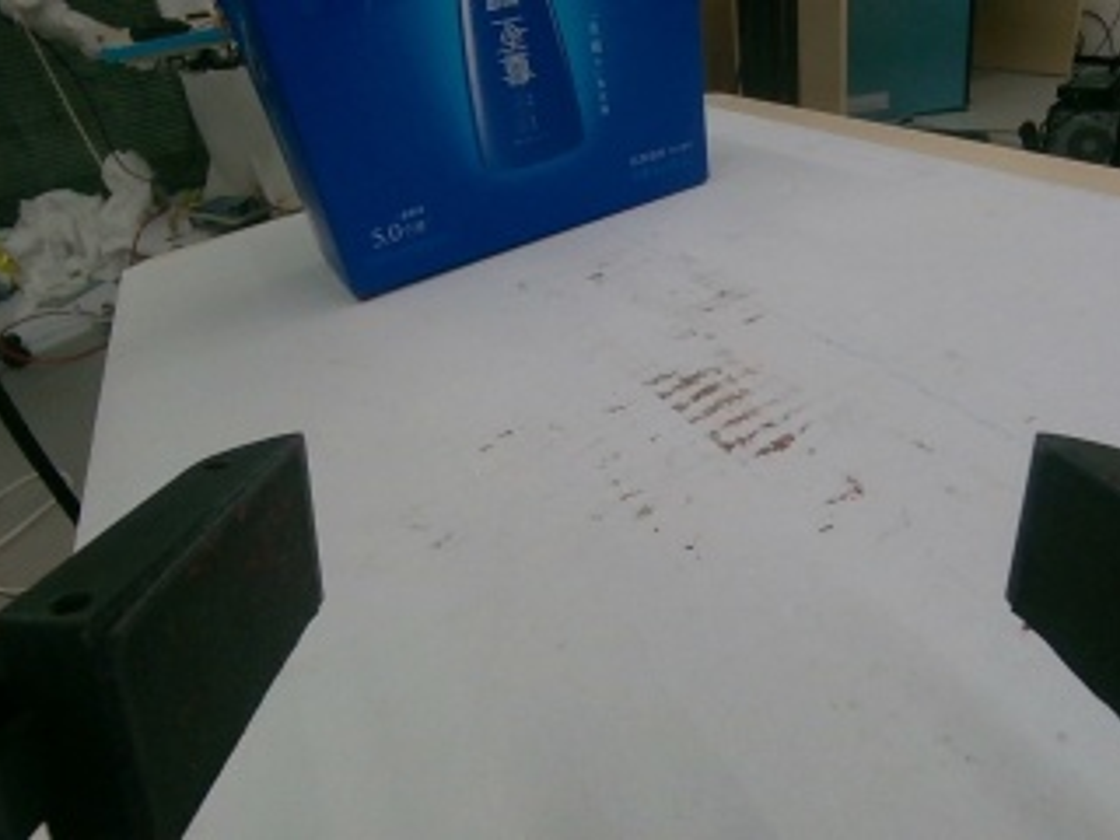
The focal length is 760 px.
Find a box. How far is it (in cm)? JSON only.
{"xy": [484, 120], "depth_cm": 42.1}
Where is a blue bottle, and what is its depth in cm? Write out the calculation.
Pixel: (519, 78)
Opposite edges: (472, 88), (568, 70)
Size in pixels = sqrt((568 - 472)^2 + (88 - 70)^2) = 98 px
Real size: about 5.7 cm
Distance = focal length * real size / size in pixels = 760 * 5.7 / 98 = 44.2 cm
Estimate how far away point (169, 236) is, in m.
2.578
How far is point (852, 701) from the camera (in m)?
0.181
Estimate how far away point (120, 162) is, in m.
2.689
